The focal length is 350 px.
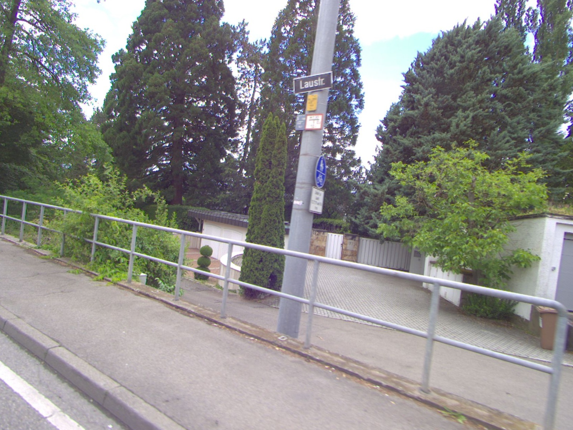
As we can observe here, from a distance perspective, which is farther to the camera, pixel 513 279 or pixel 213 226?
pixel 213 226

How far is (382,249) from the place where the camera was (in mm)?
20322

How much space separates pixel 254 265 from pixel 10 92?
11.4 m

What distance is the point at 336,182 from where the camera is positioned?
2642cm

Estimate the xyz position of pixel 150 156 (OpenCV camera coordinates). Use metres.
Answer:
(-13.90, -5.73, 36.03)

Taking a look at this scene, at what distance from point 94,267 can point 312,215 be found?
4.41 meters

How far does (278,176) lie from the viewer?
1150 cm

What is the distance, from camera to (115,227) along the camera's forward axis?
255 inches

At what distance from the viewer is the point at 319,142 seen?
15.2 feet

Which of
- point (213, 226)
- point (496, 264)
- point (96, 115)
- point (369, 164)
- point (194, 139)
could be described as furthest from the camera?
point (96, 115)

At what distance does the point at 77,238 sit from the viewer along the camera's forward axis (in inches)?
264

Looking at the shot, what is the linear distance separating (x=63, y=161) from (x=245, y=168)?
1746 centimetres

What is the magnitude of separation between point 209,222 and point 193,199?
5686mm

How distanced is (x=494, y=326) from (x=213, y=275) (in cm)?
1265

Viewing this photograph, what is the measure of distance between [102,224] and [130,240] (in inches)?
23.1

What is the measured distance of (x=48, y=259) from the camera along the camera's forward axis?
7.16m

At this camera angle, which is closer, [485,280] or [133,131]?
[485,280]

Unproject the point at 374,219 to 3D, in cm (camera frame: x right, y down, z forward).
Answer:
(411, 22, 1664)

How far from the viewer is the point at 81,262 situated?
276 inches

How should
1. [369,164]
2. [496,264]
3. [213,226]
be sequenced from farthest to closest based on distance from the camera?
[369,164], [213,226], [496,264]

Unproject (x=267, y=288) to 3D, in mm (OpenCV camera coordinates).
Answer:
(-666, 2468, 12269)

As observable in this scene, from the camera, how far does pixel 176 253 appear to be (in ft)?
27.0

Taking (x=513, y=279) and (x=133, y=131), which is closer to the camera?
(x=513, y=279)
